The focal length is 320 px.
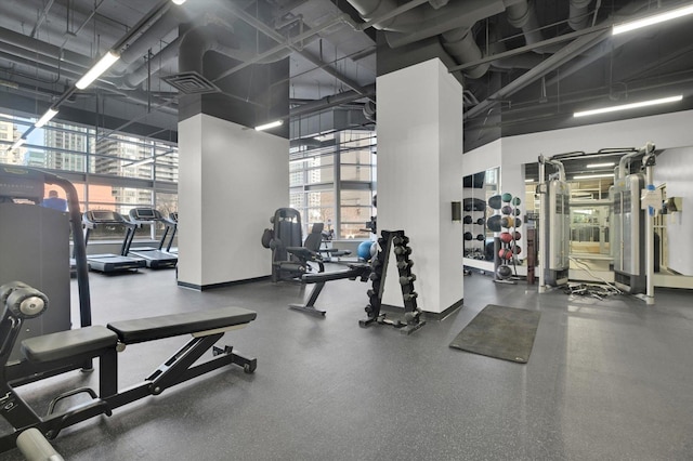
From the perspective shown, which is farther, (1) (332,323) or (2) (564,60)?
(2) (564,60)

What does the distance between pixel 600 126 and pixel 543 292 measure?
11.8 feet

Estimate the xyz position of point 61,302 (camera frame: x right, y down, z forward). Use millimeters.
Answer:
(-2221, 560, 2504)

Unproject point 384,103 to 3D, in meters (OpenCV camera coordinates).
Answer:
(0.55, -1.81, 4.57)

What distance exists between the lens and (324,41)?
706cm

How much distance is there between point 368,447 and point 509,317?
319 cm

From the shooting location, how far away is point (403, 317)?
164 inches

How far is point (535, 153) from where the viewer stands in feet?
23.1

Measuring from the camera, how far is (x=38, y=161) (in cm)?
928

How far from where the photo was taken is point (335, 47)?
6.90 m

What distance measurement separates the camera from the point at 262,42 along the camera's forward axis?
20.3 ft

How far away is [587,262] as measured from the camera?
7.59 metres

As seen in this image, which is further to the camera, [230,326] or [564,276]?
[564,276]

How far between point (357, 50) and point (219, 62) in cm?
276

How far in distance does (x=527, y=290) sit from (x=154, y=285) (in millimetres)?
7240

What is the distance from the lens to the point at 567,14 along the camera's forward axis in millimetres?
5523

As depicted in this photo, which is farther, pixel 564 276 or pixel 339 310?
pixel 564 276

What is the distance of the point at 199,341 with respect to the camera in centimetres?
246

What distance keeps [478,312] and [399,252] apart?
1655 millimetres

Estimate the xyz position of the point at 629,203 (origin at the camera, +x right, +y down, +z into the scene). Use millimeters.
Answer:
(4851, -455, 5512)

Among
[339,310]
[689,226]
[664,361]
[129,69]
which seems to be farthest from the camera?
[129,69]

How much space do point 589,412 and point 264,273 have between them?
5962 mm

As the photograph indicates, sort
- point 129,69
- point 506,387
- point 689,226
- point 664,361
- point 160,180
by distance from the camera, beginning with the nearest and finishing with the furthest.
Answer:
point 506,387 → point 664,361 → point 689,226 → point 129,69 → point 160,180
